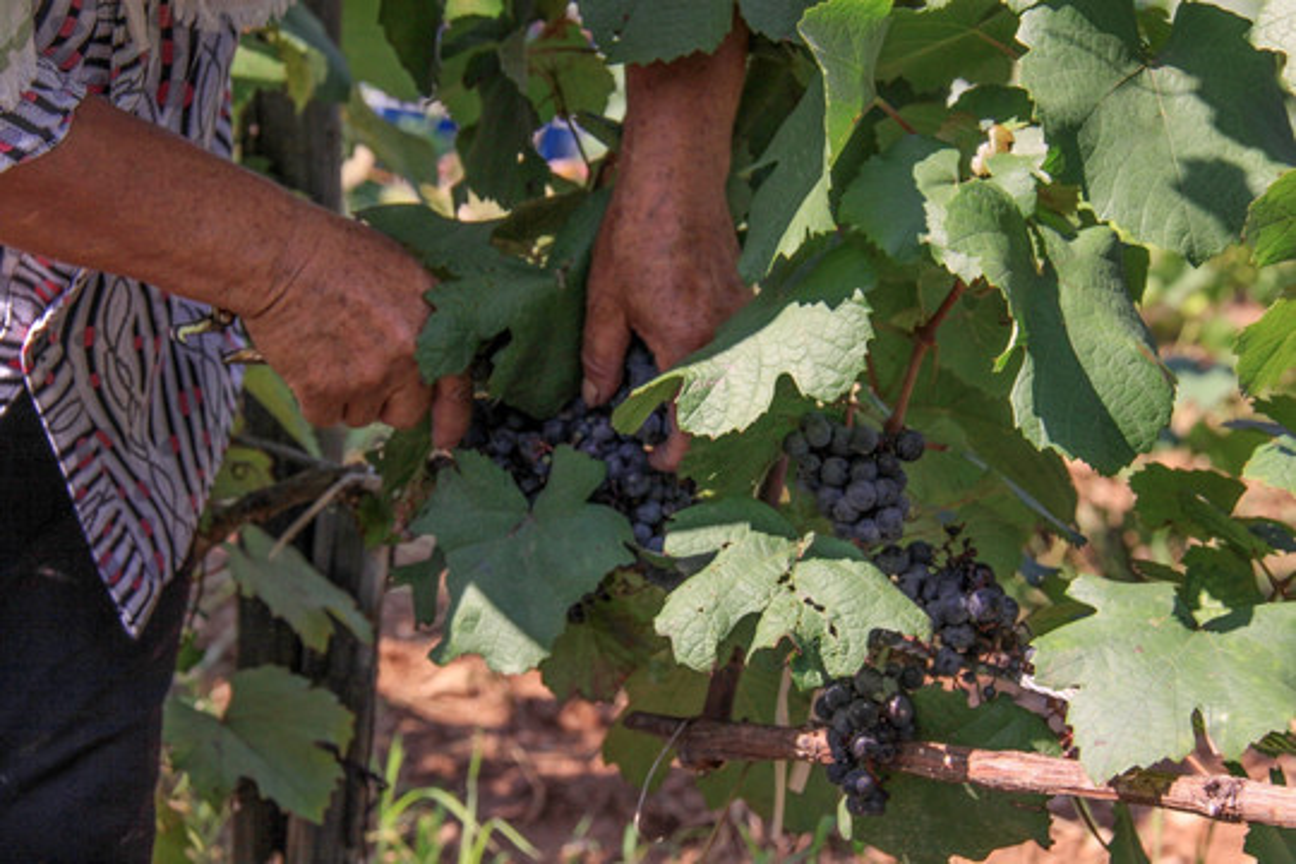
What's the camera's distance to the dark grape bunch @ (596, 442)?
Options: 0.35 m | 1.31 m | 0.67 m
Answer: 1.31 m
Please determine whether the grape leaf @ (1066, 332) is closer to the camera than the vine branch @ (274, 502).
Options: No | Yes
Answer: Yes
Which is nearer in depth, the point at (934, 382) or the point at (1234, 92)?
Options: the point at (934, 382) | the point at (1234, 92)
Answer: the point at (1234, 92)
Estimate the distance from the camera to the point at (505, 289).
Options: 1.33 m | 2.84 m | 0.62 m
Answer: 1.33 m
